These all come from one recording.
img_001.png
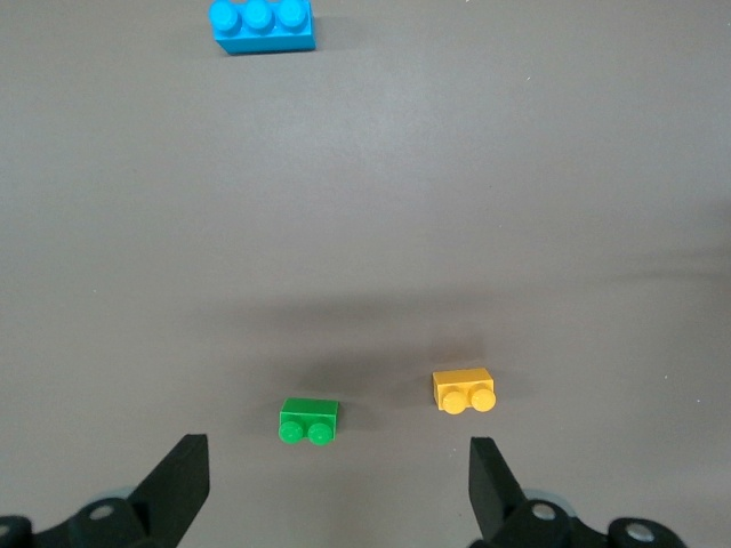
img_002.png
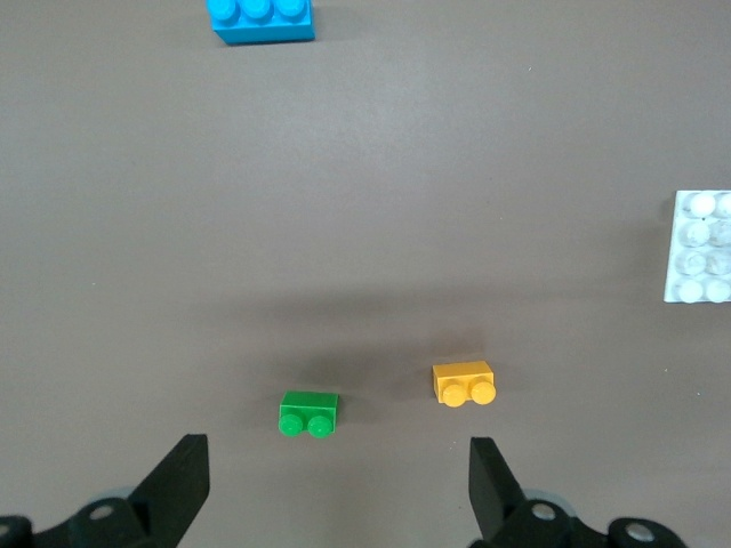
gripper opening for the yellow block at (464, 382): 7 centimetres
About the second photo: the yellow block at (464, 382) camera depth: 49 centimetres
